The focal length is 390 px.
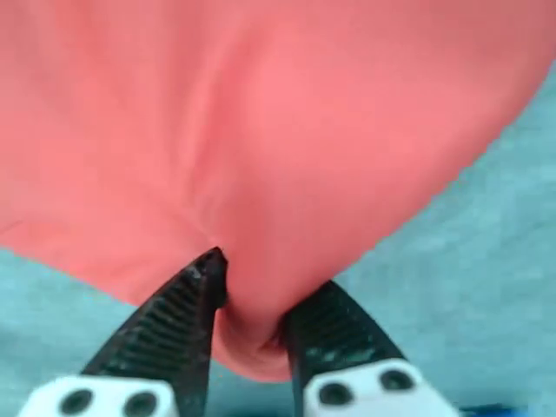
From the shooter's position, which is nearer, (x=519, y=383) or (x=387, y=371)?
(x=387, y=371)

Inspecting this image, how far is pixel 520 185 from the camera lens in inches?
5.59

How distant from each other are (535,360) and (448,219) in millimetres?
93

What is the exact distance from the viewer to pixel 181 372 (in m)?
0.083

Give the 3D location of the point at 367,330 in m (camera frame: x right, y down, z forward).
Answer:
(0.022, 0.030, 0.094)

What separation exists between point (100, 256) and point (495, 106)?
0.160m

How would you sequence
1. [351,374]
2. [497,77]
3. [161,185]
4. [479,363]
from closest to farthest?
[351,374] → [497,77] → [161,185] → [479,363]

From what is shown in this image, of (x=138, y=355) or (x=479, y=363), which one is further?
(x=479, y=363)

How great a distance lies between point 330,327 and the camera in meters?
0.096

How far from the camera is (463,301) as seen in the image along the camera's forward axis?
17.1cm

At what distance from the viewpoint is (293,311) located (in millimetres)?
105

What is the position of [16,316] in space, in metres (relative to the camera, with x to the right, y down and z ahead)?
(-0.140, 0.062, 0.215)

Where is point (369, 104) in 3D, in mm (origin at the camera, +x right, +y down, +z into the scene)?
(31, -32, 127)

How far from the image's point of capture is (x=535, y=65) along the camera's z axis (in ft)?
0.386

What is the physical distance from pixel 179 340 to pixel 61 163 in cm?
10.0

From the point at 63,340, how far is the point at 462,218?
21.3cm

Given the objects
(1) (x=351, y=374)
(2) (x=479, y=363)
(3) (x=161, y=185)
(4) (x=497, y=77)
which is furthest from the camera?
(2) (x=479, y=363)

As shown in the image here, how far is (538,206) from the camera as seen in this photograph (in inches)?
5.71

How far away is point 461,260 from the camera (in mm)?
161

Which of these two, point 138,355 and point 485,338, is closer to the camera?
point 138,355

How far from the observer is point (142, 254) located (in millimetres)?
167

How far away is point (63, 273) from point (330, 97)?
0.154m
